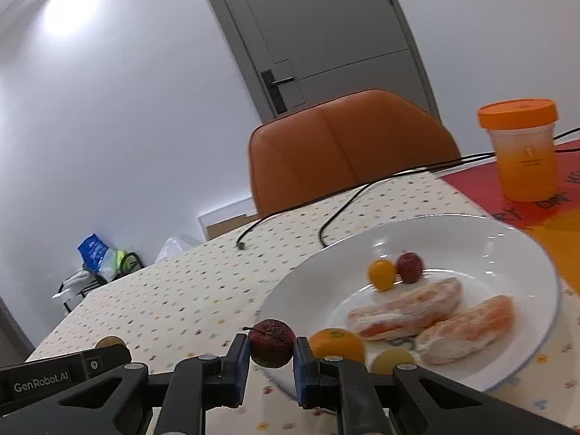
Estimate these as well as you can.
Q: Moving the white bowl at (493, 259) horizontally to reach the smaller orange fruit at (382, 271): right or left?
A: left
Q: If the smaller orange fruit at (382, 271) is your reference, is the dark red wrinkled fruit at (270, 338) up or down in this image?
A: down
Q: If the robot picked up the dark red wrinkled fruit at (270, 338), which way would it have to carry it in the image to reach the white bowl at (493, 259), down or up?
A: up
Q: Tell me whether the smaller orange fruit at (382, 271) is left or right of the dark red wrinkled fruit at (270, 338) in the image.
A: right
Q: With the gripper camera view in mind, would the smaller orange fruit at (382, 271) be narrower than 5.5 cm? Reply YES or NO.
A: YES
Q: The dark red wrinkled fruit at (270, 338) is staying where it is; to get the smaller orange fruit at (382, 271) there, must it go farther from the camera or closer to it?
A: closer
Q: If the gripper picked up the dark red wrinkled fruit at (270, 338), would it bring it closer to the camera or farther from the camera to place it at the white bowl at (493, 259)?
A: farther
